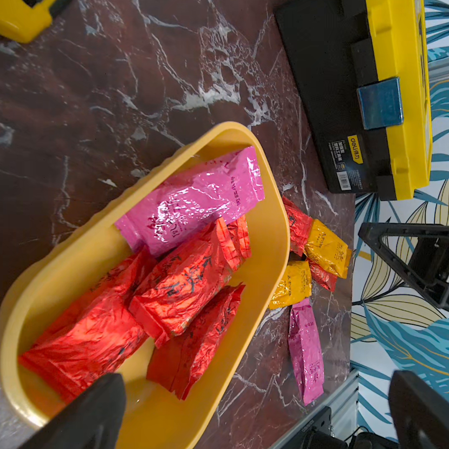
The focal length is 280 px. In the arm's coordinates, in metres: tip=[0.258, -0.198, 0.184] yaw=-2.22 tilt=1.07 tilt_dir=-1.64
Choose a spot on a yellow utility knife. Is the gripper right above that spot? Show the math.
Yellow utility knife: at (19, 1)
Where the gripper would land: (48, 310)
Error right in the image: about -0.023 m
Error up in the image: about 0.174 m
Image right, in the arm's axes = (cos(yaw), sin(yaw)) = (cos(-2.22), sin(-2.22)) = (-0.605, -0.797)
Image up, in the arm's axes = (-sin(yaw), cos(yaw)) = (0.797, -0.605)
Move = error right * image right + error up * image up = -0.023 * (-0.605, -0.797) + 0.174 * (0.797, -0.605) = (0.153, -0.087) m
New position = tip + move = (0.258, -0.198) + (0.153, -0.087) = (0.411, -0.285) m
Distance to move = sqrt(0.153^2 + (-0.087)^2) = 0.176 m
Lined up (within 0.02 m)? 0.176 >= 0.02, so no
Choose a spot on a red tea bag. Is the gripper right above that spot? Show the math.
Red tea bag: at (183, 358)
Where the gripper would land: (48, 310)
Error right in the image: about 0.080 m
Error up in the image: about -0.047 m
Image right, in the arm's axes = (cos(yaw), sin(yaw)) = (cos(-2.22), sin(-2.22)) = (-0.605, -0.797)
Image up, in the arm's axes = (-sin(yaw), cos(yaw)) = (0.797, -0.605)
Move = error right * image right + error up * image up = 0.080 * (-0.605, -0.797) + (-0.047) * (0.797, -0.605) = (-0.086, -0.035) m
New position = tip + move = (0.258, -0.198) + (-0.086, -0.035) = (0.172, -0.233) m
Distance to move = sqrt((-0.086)^2 + (-0.035)^2) = 0.093 m
Lined up (within 0.02 m)? 0.093 >= 0.02, so no
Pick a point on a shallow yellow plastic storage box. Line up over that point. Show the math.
Shallow yellow plastic storage box: at (163, 422)
Where the gripper would land: (48, 310)
Error right in the image: about 0.063 m
Error up in the image: about -0.088 m
Image right, in the arm's axes = (cos(yaw), sin(yaw)) = (cos(-2.22), sin(-2.22)) = (-0.605, -0.797)
Image up, in the arm's axes = (-sin(yaw), cos(yaw)) = (0.797, -0.605)
Move = error right * image right + error up * image up = 0.063 * (-0.605, -0.797) + (-0.088) * (0.797, -0.605) = (-0.108, 0.003) m
New position = tip + move = (0.258, -0.198) + (-0.108, 0.003) = (0.150, -0.195) m
Distance to move = sqrt((-0.108)^2 + 0.003^2) = 0.108 m
Lined up already (within 0.02 m)? 0.108 >= 0.02, so no
